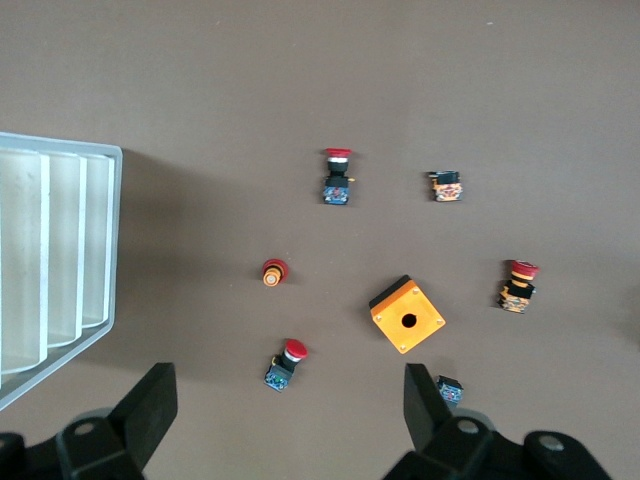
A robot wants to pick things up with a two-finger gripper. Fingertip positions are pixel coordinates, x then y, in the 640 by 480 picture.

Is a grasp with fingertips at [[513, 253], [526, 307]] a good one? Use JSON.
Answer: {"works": true}

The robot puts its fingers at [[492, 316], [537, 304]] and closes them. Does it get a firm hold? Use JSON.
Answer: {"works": false, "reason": "slips"}

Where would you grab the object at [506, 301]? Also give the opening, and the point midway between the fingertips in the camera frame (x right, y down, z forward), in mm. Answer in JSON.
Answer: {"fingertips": [[493, 277], [540, 287]], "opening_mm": 75, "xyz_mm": [296, 58, 589]}

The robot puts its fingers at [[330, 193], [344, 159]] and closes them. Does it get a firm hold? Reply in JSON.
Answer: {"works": false, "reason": "too_narrow"}

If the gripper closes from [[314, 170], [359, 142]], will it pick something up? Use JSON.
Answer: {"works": true}

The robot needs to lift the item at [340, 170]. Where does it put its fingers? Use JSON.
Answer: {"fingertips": [[319, 175], [355, 178]]}

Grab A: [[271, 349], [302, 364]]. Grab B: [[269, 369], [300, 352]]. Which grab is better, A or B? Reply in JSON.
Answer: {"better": "A", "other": "too_narrow"}

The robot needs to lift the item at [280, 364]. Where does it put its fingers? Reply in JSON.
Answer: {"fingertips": [[269, 352], [300, 370]]}

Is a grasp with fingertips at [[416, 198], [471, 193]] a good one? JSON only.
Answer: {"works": true}

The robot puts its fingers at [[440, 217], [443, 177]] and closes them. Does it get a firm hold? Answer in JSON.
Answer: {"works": false, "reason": "finger_hits_object"}

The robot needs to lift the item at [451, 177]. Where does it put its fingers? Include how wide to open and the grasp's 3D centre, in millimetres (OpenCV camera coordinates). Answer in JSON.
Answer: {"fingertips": [[424, 188], [462, 182]], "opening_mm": 56, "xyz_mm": [175, -86, 563]}

